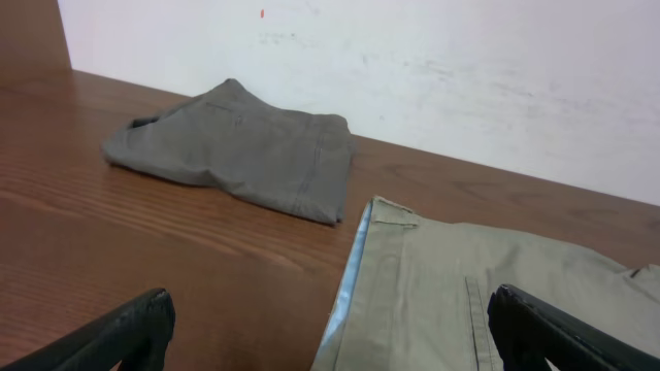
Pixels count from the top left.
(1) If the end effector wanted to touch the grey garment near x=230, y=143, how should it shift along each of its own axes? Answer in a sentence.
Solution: Move the gripper 12.5 cm to the left, 6.2 cm down and 32.2 cm forward.
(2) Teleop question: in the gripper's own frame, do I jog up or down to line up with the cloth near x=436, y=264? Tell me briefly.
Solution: Shift down.
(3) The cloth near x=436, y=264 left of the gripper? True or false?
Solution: false
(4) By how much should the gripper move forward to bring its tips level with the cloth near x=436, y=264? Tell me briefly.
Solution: I'd say 21.6 cm.
